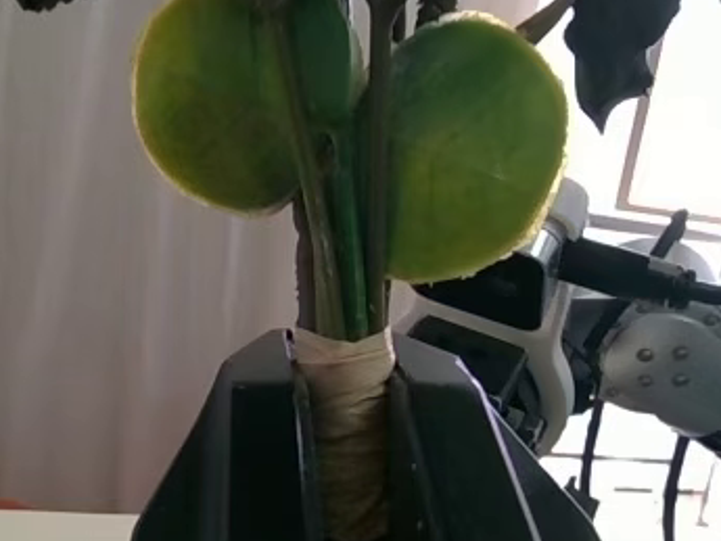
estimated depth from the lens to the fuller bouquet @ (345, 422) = 8.4 centimeters
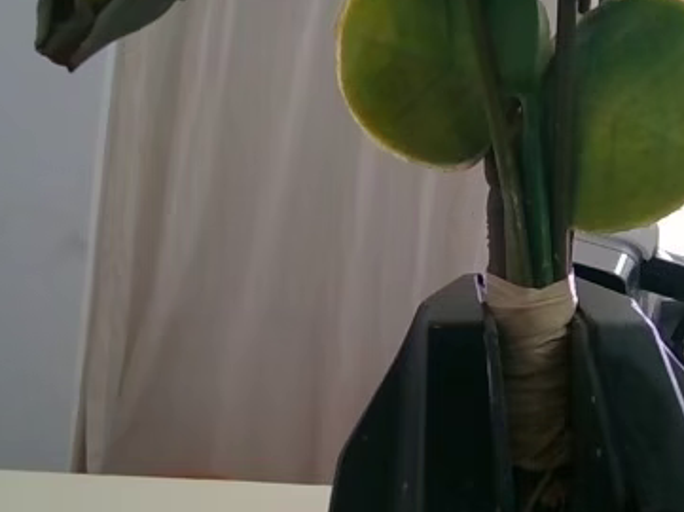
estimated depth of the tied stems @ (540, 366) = 8.2 centimeters
